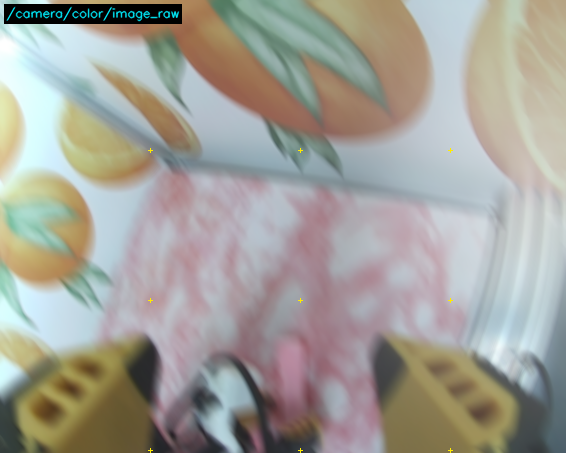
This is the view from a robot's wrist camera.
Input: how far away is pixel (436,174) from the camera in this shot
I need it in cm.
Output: 31.2 centimetres
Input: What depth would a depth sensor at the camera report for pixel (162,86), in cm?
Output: 40.3 centimetres
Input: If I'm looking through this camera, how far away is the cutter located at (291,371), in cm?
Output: 31.7 centimetres
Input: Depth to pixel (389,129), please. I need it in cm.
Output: 28.6 centimetres
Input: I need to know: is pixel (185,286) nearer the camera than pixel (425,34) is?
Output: no
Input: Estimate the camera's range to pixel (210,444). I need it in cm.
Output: 20.2 centimetres
